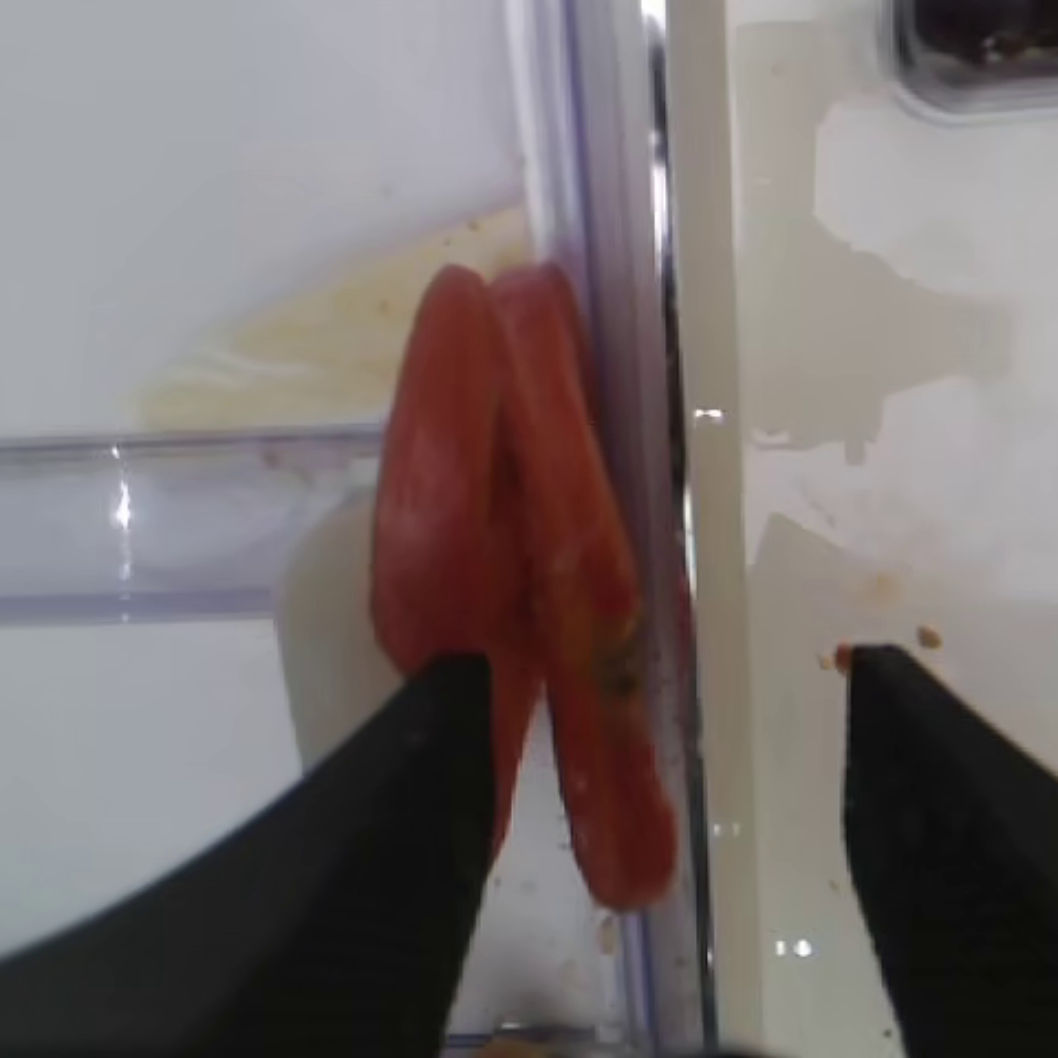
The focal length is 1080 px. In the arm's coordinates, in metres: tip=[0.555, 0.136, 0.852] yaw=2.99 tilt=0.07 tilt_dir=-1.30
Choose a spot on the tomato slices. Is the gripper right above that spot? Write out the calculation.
Tomato slices: pixel (532, 664)
Going straight down, the gripper lands at: (677, 517)
Offset right in the picture ≈ -0.020 m
Offset up in the picture ≈ -0.007 m
Picture right, in the arm's axes = (cos(yaw), sin(yaw)) = (cos(2.99), sin(2.99)) = (-0.989, 0.151)
Picture up, in the arm's axes = (-sin(yaw), cos(yaw)) = (-0.151, -0.989)
Move = offset right × picture right + offset up × picture up = -0.020 × (-0.989, 0.151) + (-0.007) × (-0.151, -0.989) = (0.021, 0.004) m
Target = tip + move = (0.555, 0.136) + (0.021, 0.004) = (0.576, 0.140) m
Distance to move = √(0.021² + 0.004²) = 0.021 m
Lined up (within 0.02 m)? 0.021 ≥ 0.02, so no
